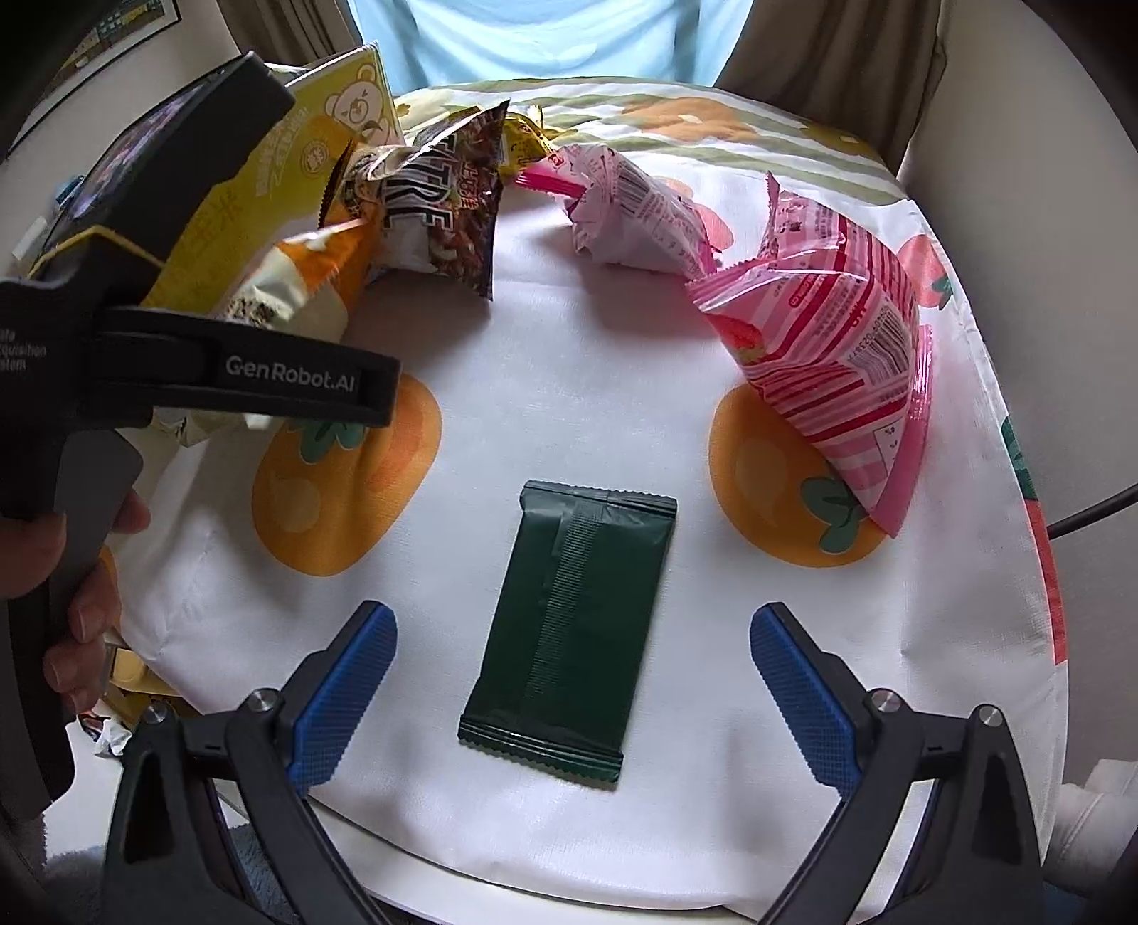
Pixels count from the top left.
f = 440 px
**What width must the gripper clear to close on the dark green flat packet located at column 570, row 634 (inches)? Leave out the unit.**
1.9

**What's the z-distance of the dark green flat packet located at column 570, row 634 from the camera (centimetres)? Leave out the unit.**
13.1

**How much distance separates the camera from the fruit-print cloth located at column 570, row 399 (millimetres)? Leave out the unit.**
167

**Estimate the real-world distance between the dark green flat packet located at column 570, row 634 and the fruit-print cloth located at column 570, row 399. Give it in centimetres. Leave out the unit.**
8.7

